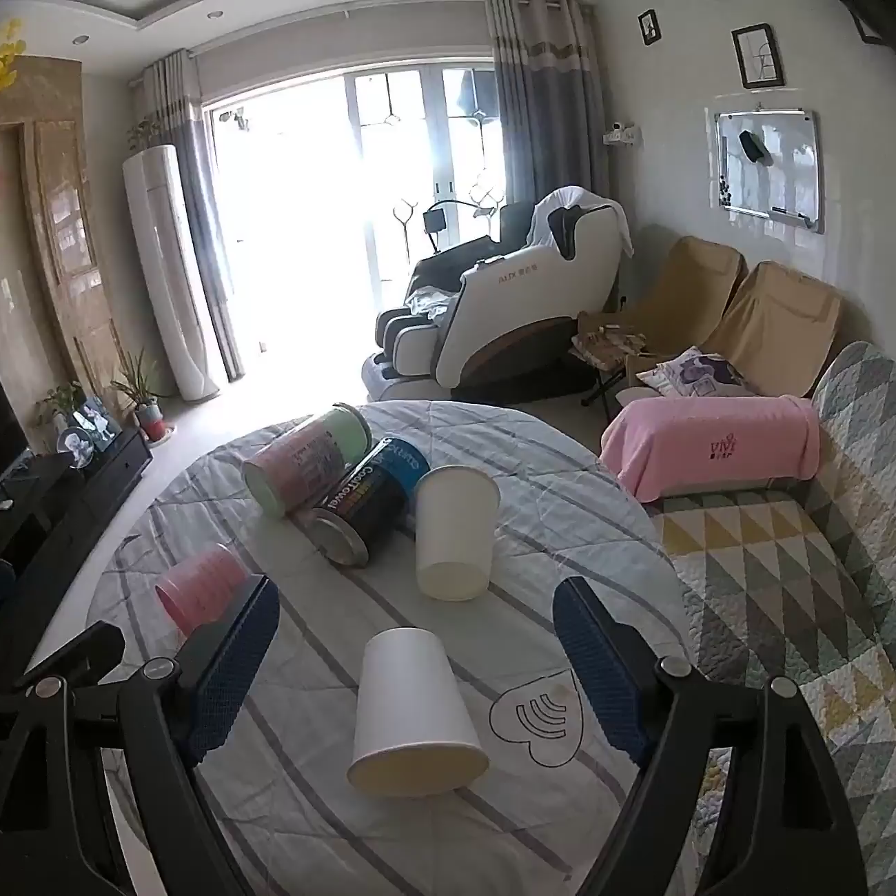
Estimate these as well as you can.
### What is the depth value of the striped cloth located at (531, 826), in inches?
Depth: 6.6 in.

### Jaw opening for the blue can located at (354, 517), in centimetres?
About 5.5 cm across.

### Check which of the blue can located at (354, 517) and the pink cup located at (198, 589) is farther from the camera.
The blue can is further away.

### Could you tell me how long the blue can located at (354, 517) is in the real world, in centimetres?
12.4 cm or so.

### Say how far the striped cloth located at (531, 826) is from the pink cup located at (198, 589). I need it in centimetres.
That's roughly 26.8 cm.

